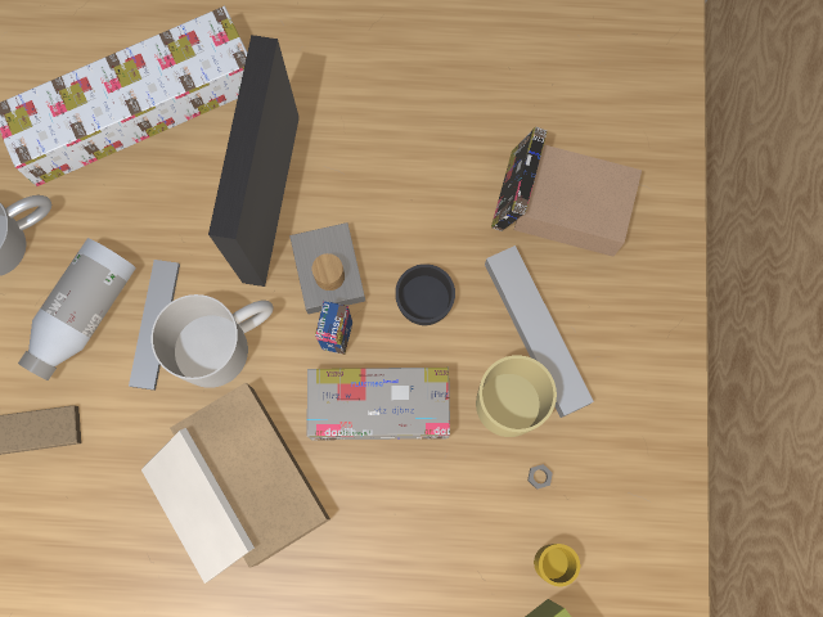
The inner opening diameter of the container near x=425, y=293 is 5 cm.
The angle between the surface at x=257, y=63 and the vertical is 90°.
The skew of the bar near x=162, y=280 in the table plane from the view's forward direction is 8°.
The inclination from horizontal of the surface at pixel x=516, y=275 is 0°.
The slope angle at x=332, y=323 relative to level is 0°.
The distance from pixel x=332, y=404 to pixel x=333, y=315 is 8 cm.
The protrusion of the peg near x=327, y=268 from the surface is 3 cm.
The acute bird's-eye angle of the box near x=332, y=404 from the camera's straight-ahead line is 89°.
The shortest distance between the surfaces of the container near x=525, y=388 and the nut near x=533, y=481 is 3 cm.
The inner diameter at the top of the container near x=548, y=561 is 3 cm.
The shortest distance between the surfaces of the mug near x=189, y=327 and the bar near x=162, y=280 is 1 cm.
